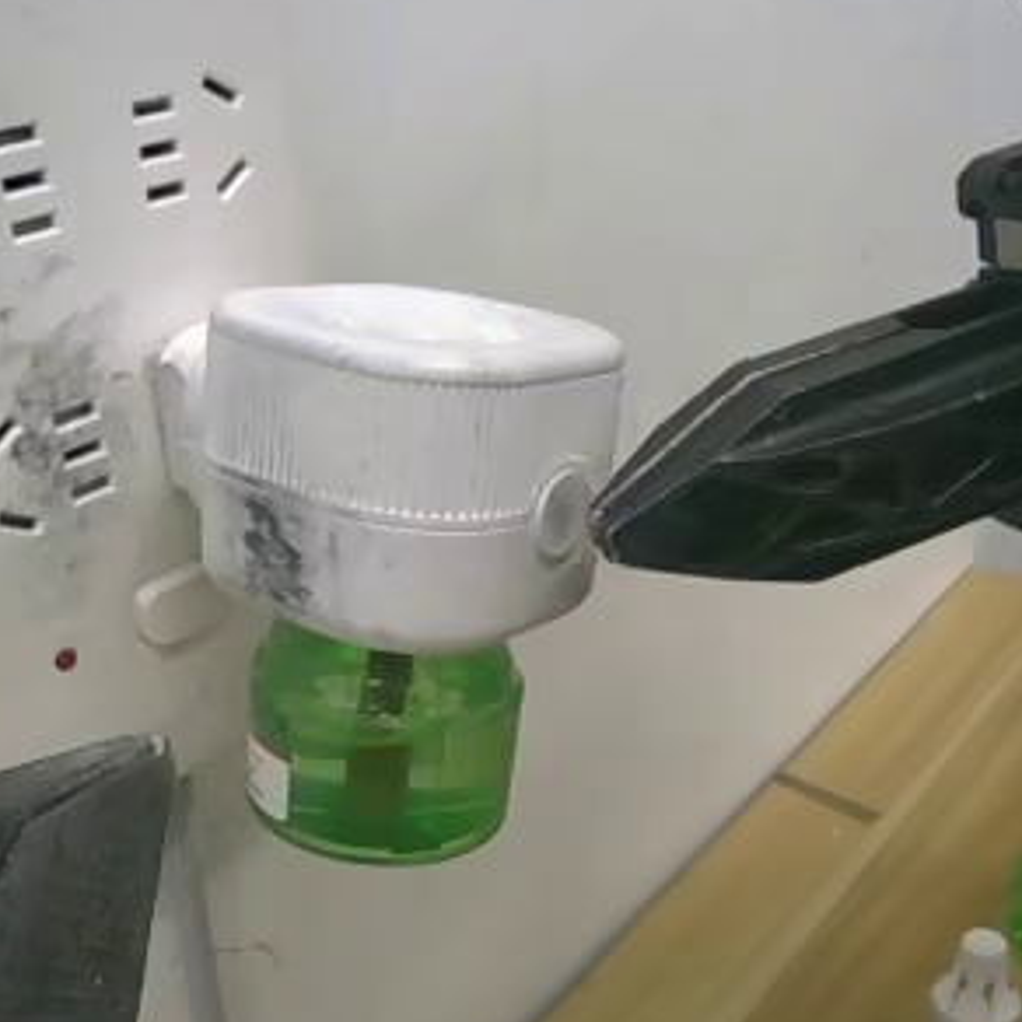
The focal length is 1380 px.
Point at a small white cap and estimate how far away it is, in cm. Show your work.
Pixel: (971, 1006)
Opposite edges: (932, 1001), (1020, 1001)
Size in pixels = 1020 - 932 = 88 px
Actual size ≈ 2.5 cm
Distance from the camera = focal length · actual size / size in pixels = 1380 · 2.5 / 88 = 39.2 cm
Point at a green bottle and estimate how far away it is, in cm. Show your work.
Pixel: (379, 754)
Opposite edges: (254, 736), (512, 762)
Size in pixels = √((512 - 254)² + (762 - 736)²) = 259 px
Actual size ≈ 3.7 cm
Distance from the camera = focal length · actual size / size in pixels = 1380 · 3.7 / 259 = 19.7 cm
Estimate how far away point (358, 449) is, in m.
0.17
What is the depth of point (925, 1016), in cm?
42.3
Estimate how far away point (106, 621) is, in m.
0.23
